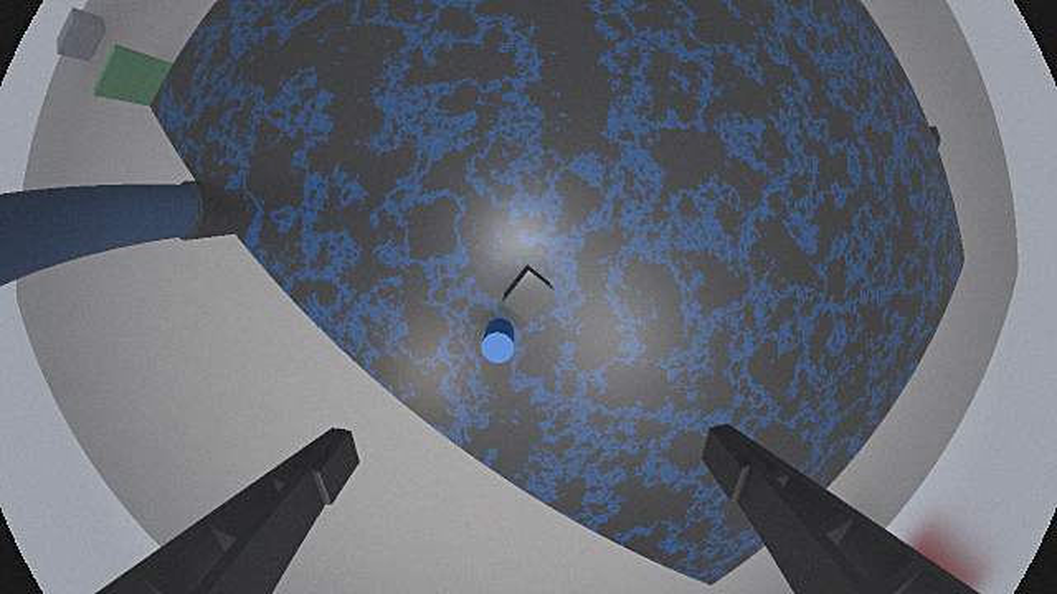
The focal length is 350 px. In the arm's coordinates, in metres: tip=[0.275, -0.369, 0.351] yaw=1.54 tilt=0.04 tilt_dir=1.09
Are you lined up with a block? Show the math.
Block: at (527, 292)
Going straight down, the gripper lands at: (519, 286)
Offset right in the picture: about 0.007 m
Offset up in the picture: about -0.007 m
Picture right, in the arm's axes = (cos(yaw), sin(yaw)) = (cos(1.54), sin(1.54)) = (0.031, 1.000)
Picture up, in the arm's axes = (-sin(yaw), cos(yaw)) = (-1.000, 0.031)
Move = offset right * picture right + offset up * picture up = 0.007 * (0.031, 1.000) + (-0.007) * (-1.000, 0.031) = (0.007, 0.007) m
New position = tip + move = (0.275, -0.369) + (0.007, 0.007) = (0.282, -0.362) m
Distance to move = sqrt(0.007^2 + 0.007^2) = 0.010 m
Lined up (within 0.02 m)? 0.010 < 0.02, so yes
